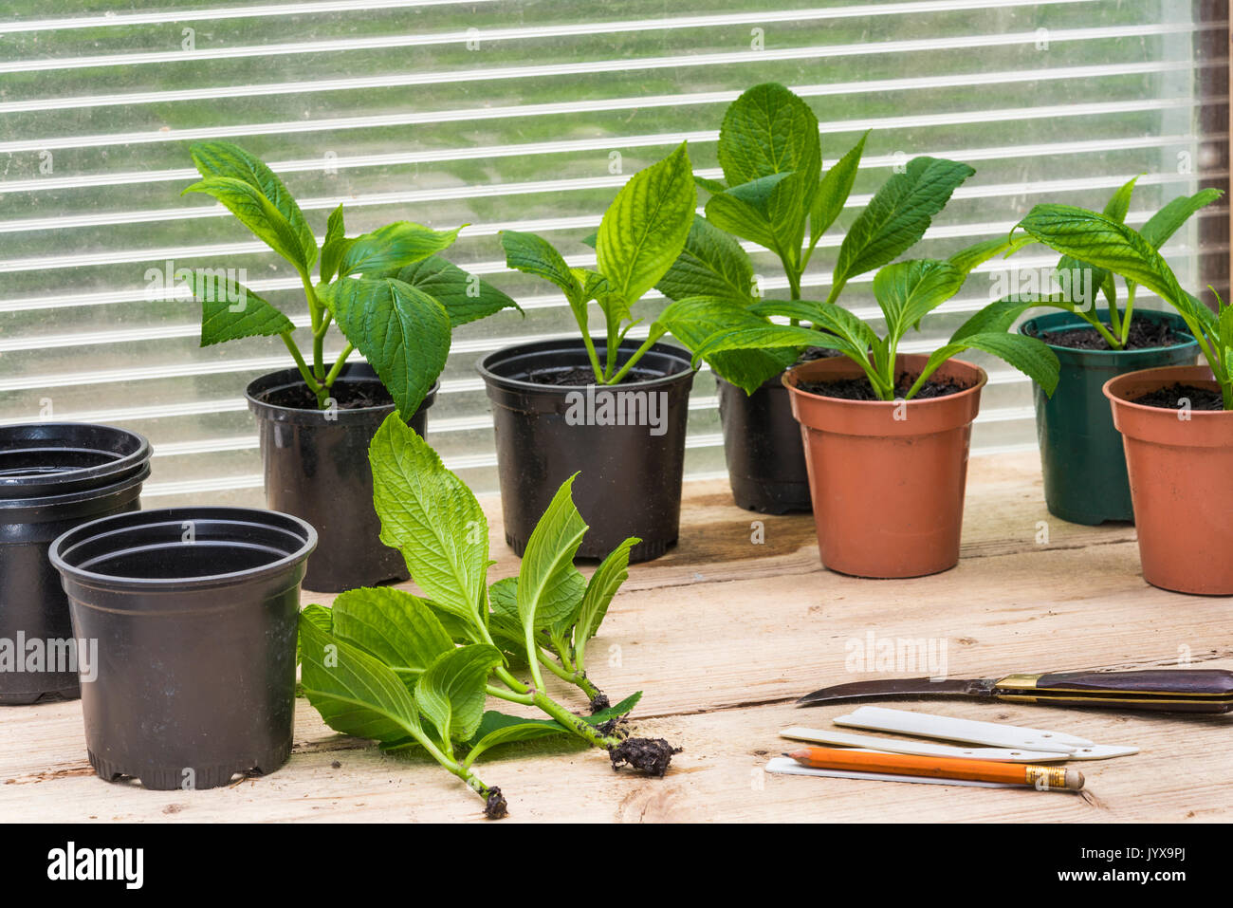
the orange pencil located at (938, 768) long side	12.2 centimeters
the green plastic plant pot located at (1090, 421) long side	11.6 centimeters
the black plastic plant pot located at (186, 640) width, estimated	11.6 centimeters
